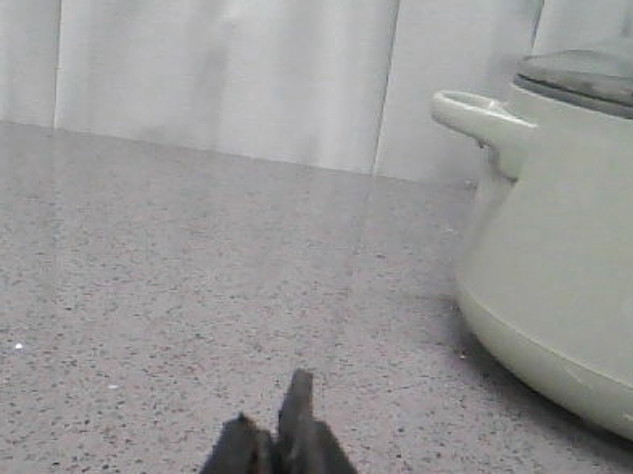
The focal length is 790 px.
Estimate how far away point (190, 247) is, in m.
0.498
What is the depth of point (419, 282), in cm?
49.3
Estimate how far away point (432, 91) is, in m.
0.740
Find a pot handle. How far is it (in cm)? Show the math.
Position in the image: (482, 118)
Edge pixels: (435, 93), (524, 152)
Size in the image = √((524 - 435)² + (152 - 93)²) = 107 px
True size ≈ 4.9 cm
Depth = focal length · true size / size in the image = 790 · 4.9 / 107 = 36.2 cm
